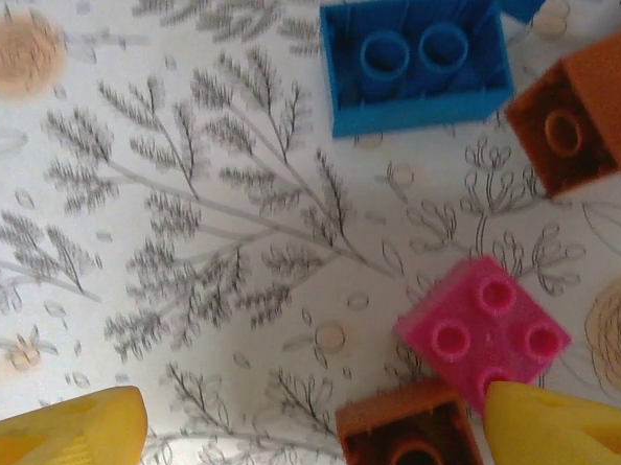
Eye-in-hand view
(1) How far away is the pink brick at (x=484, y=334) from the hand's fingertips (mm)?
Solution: about 46 mm
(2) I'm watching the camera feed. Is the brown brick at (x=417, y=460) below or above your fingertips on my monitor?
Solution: below
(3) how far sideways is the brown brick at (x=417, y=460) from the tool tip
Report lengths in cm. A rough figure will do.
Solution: right: 3 cm
